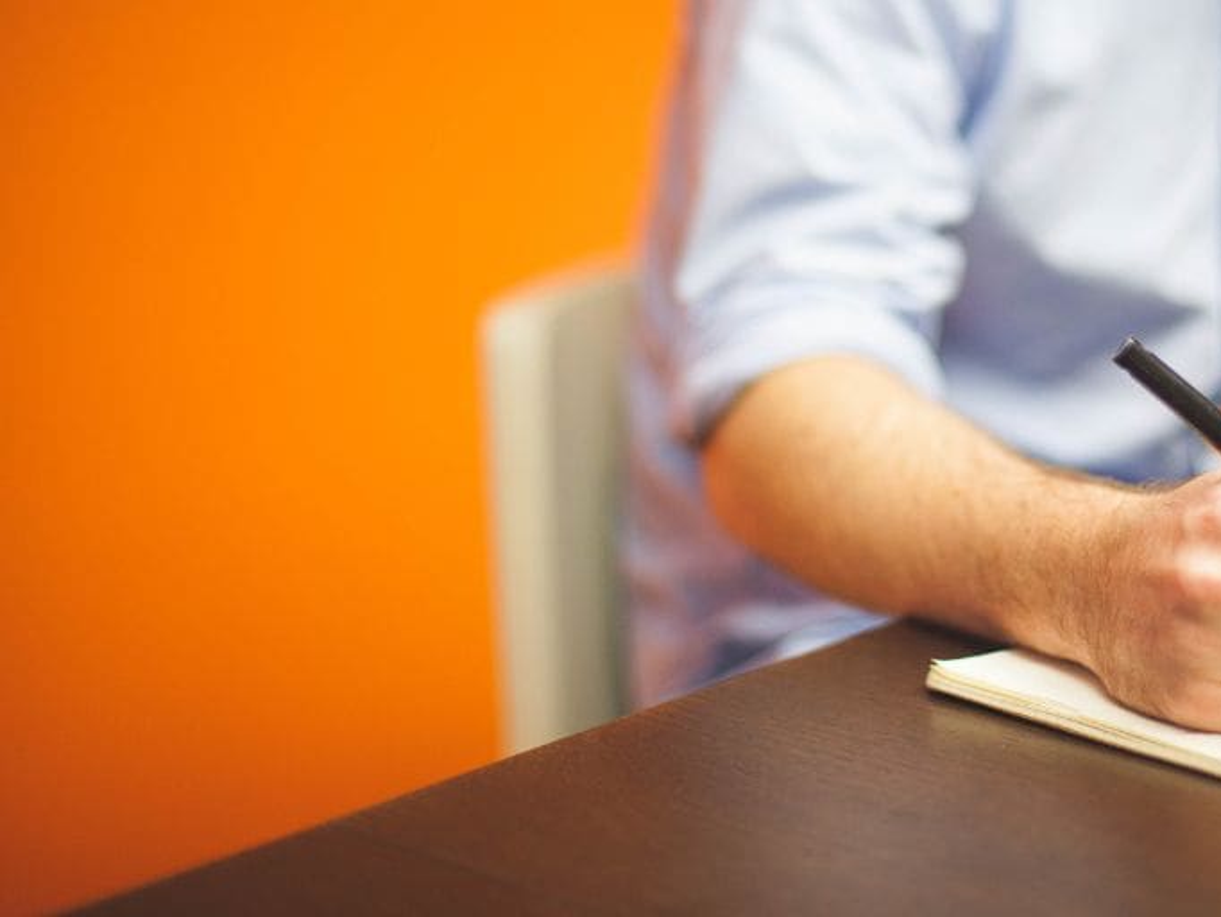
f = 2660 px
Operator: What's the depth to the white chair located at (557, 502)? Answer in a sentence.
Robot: Along the camera's viewing axis, the white chair located at (557, 502) is 132.6 cm out.
